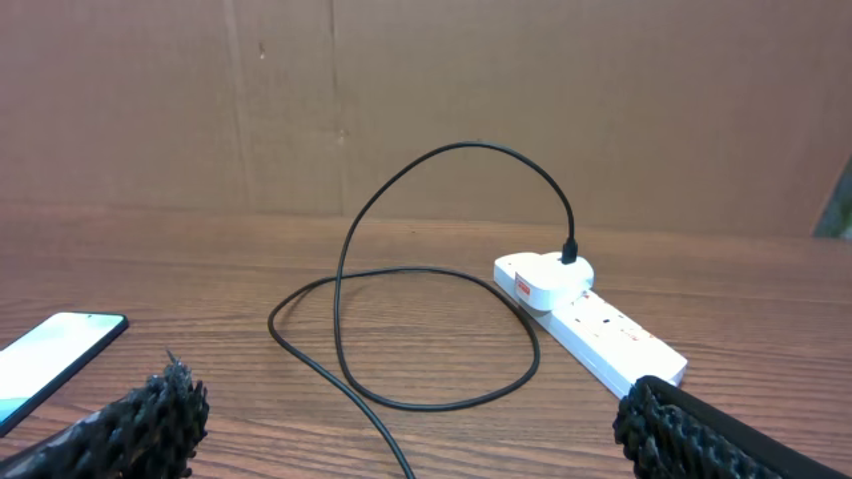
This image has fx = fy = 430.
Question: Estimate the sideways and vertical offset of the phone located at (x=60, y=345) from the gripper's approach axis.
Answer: 31.1 centimetres to the left, then 16.5 centimetres down

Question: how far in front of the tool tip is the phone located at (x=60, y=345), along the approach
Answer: 22.1 centimetres

